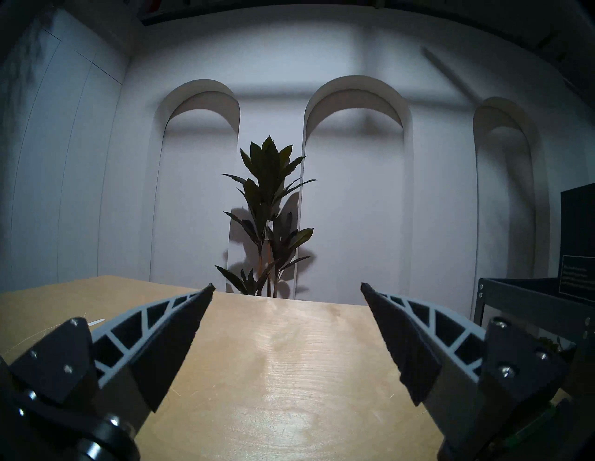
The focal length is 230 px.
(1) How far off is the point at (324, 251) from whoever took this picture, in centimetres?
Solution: 175.8cm, roughly.
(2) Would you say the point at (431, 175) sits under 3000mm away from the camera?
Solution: yes
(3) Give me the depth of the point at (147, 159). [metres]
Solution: It's roughly 1.759m from the lens.
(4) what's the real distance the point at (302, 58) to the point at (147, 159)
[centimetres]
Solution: It comes to 149.6cm.
